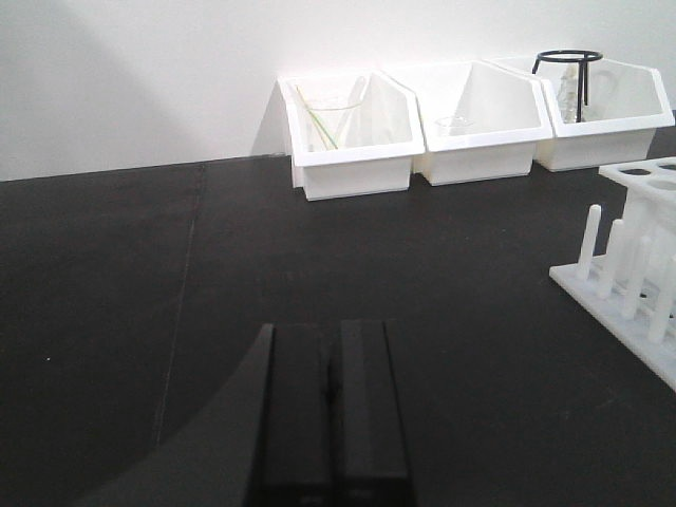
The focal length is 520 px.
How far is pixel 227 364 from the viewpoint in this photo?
38.2 centimetres

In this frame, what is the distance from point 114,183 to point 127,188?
3.5cm

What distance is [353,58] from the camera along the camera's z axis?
0.783m

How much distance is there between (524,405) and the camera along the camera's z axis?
332mm

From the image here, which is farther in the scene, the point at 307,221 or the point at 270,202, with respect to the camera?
the point at 270,202

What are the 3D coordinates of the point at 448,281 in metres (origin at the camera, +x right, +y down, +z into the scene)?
(0.109, 0.045, 0.464)

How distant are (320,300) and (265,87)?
1.442ft

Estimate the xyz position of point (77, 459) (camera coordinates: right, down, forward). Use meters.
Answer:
(-0.149, 0.138, 0.315)

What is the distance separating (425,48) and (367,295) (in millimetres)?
491

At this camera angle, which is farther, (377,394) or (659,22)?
(659,22)

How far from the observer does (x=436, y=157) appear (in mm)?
636

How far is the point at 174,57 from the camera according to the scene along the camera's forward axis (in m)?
0.743

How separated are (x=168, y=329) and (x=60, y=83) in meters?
0.486

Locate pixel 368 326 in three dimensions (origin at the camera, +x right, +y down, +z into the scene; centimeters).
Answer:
(0.9, 2.0, 10.6)

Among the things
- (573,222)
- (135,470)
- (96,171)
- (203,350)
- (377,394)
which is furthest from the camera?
(96,171)

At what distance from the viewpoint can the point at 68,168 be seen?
0.788 m

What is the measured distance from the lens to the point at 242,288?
47.5 centimetres

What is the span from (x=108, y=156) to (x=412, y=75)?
0.478 metres

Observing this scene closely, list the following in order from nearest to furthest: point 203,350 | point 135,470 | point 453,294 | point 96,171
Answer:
point 135,470, point 203,350, point 453,294, point 96,171

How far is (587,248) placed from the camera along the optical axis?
1.399 feet

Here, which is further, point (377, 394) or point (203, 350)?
point (203, 350)

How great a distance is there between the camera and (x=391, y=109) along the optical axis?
0.687 metres

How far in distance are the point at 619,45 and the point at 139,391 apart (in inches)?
34.18
